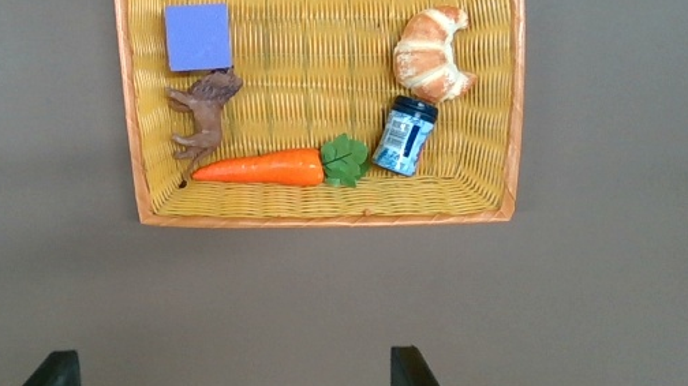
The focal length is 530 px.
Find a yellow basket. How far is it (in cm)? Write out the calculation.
Pixel: (321, 4)
Opposite edges: (123, 82), (523, 77)
Span in pixels = √((523 - 123)² + (82 - 77)²) = 400 px
Physical span ≈ 39.4 cm
Depth = focal length × physical span / span in pixels = 530 × 39.4 / 400 = 52.2 cm
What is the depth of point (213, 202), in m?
0.564
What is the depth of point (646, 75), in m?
0.587
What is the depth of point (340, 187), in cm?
57.9
